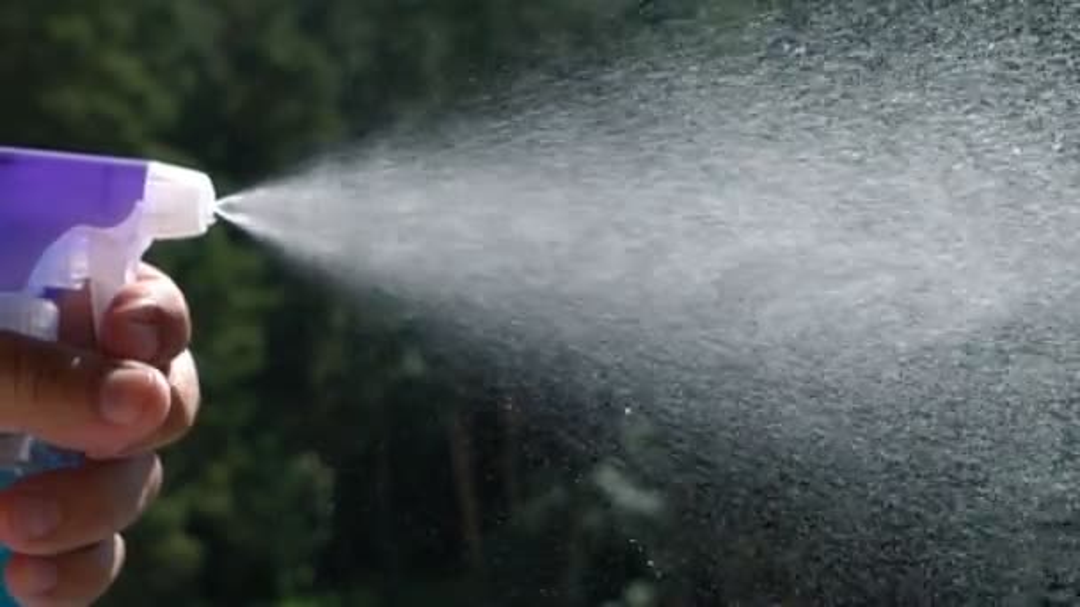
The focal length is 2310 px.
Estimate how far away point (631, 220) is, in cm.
80.3
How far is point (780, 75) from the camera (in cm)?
80.1
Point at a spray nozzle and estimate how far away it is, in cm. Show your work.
Location: (178, 201)
Edge pixels: (155, 162), (198, 235)
Apparent size = sqrt((198 - 155)**2 + (235 - 162)**2) = 85 px
Physical size ~ 2.4 cm
Distance from the camera = focal length * physical size / apparent size = 2310 * 2.4 / 85 = 65.2 cm
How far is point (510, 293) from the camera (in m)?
0.819
